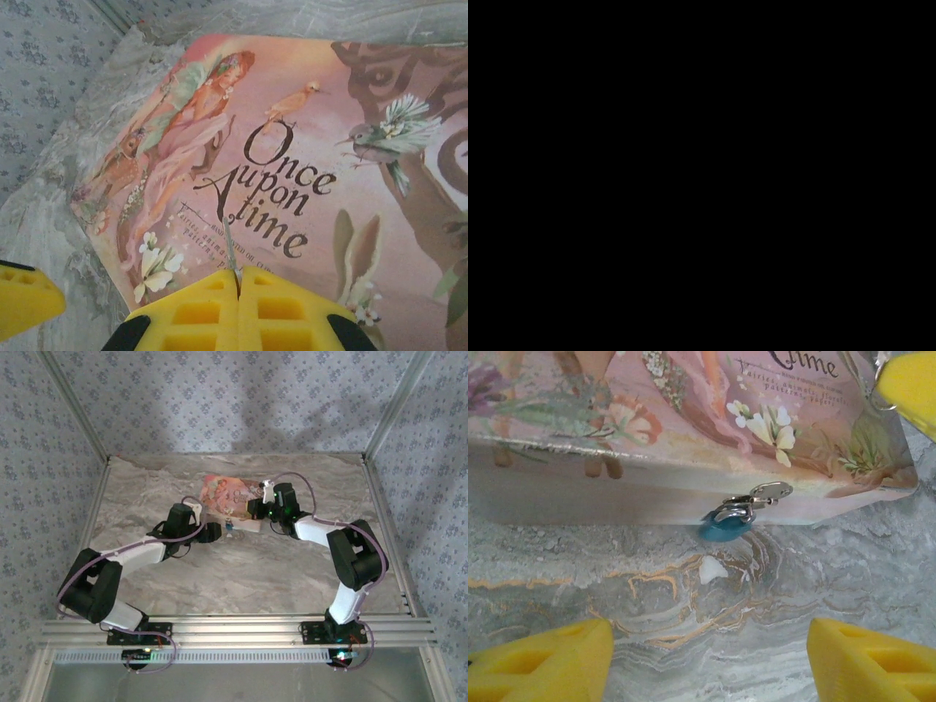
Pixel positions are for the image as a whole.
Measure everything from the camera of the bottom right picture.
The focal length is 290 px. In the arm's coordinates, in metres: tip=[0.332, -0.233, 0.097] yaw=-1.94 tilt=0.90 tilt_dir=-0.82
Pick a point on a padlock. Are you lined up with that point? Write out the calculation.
Padlock: pixel (740, 507)
Spot straight below the gripper: (640, 632)
Error right in the image ≈ 0.031 m
Error up in the image ≈ 0.060 m
Image right, in the arm's axes = (cos(yaw), sin(yaw)) = (cos(-1.94), sin(-1.94)) = (-0.361, -0.933)
Image up, in the arm's axes = (-sin(yaw), cos(yaw)) = (0.933, -0.361)
Move = error right · image right + error up · image up = 0.031 · (-0.361, -0.933) + 0.060 · (0.933, -0.361) = (0.045, -0.051) m
Target = tip + move = (0.332, -0.233) + (0.045, -0.051) = (0.377, -0.284) m
Length of the move = √(0.045² + (-0.051)²) = 0.068 m
Lined up (within 0.02 m)? 0.068 ≥ 0.02, so no
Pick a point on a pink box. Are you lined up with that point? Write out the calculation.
Pink box: pixel (687, 417)
Spot straight below the gripper: (640, 632)
Error right in the image ≈ -0.013 m (measured parallel to the ground, though from here the point appears right of the landing spot)
Error up in the image ≈ 0.075 m
Image right, in the arm's axes = (cos(yaw), sin(yaw)) = (cos(-1.94), sin(-1.94)) = (-0.361, -0.933)
Image up, in the arm's axes = (-sin(yaw), cos(yaw)) = (0.933, -0.361)
Move = error right · image right + error up · image up = -0.013 · (-0.361, -0.933) + 0.075 · (0.933, -0.361) = (0.075, -0.015) m
Target = tip + move = (0.332, -0.233) + (0.075, -0.015) = (0.407, -0.248) m
Length of the move = √(0.075² + (-0.015)²) = 0.076 m
Lined up (within 0.02 m)? 0.076 ≥ 0.02, so no
